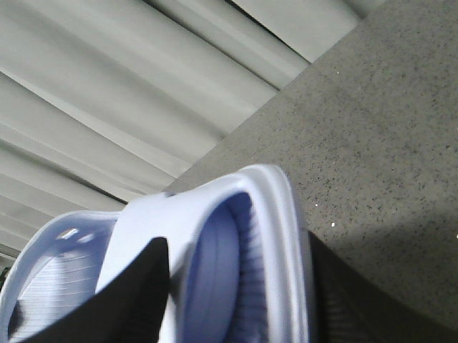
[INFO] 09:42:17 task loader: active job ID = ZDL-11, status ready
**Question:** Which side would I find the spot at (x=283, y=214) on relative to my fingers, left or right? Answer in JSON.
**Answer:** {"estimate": "right"}

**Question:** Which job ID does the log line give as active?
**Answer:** The active job ID is ZDL-11.

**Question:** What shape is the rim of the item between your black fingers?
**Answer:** Curved and rounded

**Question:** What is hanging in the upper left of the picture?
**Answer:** It is a pale curtain with long folds.

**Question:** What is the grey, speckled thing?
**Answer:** It is the floor, which looks like carpet.

